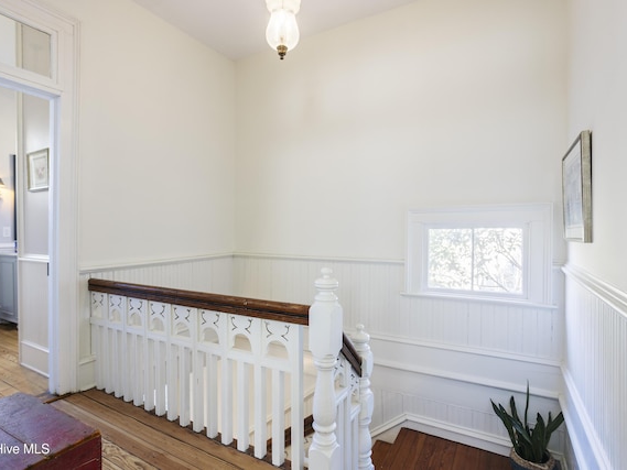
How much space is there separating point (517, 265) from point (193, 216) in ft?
9.76

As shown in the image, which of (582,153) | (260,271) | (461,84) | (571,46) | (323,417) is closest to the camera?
(323,417)

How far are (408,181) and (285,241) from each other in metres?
1.42

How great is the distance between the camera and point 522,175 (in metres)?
2.63

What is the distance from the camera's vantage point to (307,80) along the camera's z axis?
351cm

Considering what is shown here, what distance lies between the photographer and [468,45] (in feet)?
9.21

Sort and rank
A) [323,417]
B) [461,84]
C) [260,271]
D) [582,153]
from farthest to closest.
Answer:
[260,271], [461,84], [582,153], [323,417]

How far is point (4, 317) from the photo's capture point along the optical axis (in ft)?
13.1

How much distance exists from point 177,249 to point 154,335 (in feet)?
4.33

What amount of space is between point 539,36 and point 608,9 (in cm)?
126

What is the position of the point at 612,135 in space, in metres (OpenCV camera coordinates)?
(1.25, -0.42, 1.44)

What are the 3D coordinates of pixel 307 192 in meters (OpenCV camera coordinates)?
(-0.06, -0.45, 3.52)

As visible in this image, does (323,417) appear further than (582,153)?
No

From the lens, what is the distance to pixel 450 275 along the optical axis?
292cm

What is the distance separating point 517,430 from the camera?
2.37 metres

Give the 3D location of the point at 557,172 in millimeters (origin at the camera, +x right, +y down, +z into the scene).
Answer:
(1804, -466, 2544)

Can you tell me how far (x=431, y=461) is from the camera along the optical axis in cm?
261

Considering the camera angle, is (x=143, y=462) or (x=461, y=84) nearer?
(x=143, y=462)

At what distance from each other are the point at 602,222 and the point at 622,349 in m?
0.61

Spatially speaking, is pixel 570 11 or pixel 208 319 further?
pixel 570 11

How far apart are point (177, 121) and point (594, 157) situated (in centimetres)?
319

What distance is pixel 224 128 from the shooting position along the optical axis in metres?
3.82

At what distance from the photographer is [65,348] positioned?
231 centimetres
